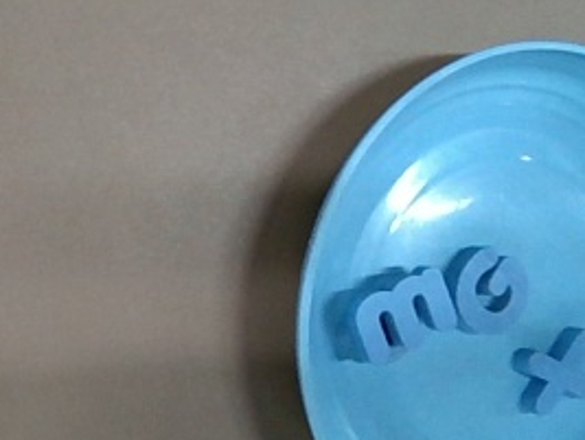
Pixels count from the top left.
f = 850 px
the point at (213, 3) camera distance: 28.7 centimetres.
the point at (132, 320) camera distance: 28.0 centimetres.
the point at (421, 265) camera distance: 32.0 centimetres.
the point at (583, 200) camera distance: 35.0 centimetres.
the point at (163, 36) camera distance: 27.9 centimetres.
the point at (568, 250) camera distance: 34.9 centimetres.
